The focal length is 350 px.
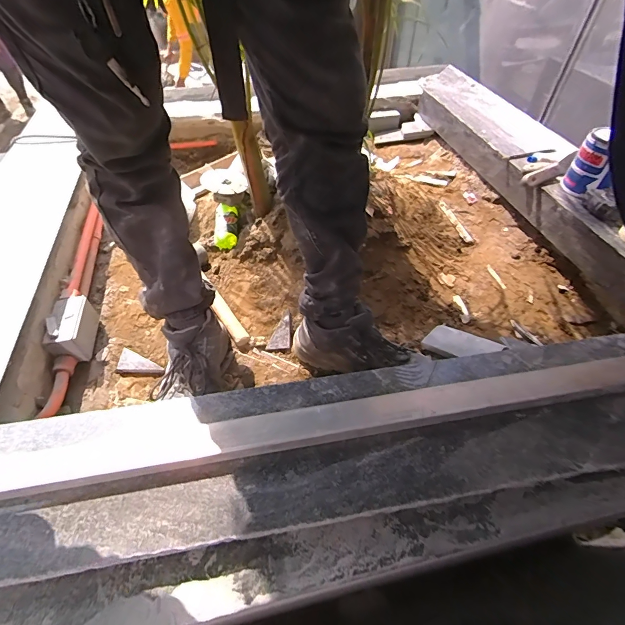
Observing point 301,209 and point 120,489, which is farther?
point 301,209

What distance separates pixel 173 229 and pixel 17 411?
1.305 ft

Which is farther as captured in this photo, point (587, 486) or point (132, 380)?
point (132, 380)

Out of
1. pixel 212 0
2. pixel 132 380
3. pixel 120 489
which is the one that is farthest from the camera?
pixel 132 380

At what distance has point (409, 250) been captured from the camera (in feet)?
2.903

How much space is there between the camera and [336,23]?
34.5 cm

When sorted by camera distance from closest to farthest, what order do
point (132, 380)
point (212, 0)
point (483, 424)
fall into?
point (212, 0) → point (483, 424) → point (132, 380)

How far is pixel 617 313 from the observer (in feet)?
2.548

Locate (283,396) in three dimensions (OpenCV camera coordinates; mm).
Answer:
(-38, 111, 468)

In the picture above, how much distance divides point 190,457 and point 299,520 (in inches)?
5.65

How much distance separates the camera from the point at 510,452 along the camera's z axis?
0.418m

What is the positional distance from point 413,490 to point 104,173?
52.5 cm

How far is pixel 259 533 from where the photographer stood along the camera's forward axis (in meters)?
0.373

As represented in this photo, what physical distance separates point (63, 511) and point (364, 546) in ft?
1.089

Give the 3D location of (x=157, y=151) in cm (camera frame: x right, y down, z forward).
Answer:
(-19.8, -20.7, 45.4)

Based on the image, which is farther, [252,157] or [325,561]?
[252,157]

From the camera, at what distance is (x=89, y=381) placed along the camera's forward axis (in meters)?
0.703

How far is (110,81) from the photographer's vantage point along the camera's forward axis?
14.32 inches

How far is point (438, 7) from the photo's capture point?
1.831 meters

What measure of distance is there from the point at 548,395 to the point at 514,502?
13.6cm

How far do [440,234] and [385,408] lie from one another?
722 millimetres

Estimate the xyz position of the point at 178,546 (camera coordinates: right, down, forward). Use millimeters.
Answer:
(-138, 240, 363)

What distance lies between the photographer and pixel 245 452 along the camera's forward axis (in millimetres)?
409
